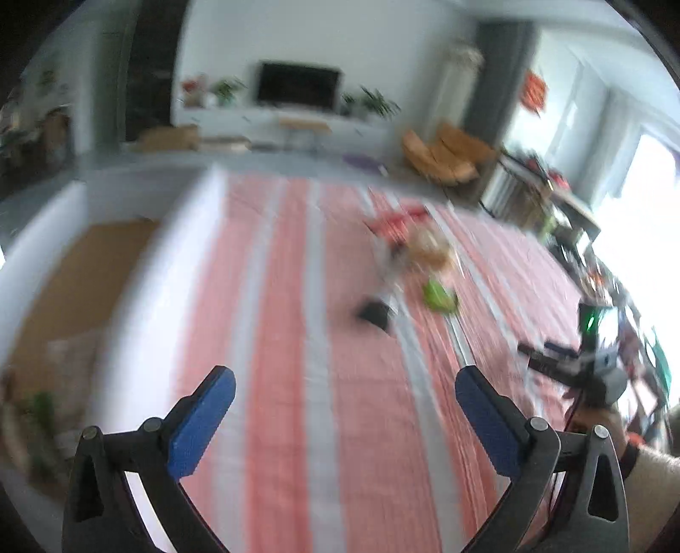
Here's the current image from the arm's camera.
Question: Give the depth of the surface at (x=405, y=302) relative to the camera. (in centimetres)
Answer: 34.9 centimetres

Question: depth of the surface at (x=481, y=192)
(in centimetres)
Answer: 221.9 centimetres

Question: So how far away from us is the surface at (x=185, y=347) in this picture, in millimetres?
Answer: 229 millimetres

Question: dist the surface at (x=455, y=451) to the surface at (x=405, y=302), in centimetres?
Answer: 20.3 centimetres

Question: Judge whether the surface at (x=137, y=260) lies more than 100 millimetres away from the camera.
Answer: Yes

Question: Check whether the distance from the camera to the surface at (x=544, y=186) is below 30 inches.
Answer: No

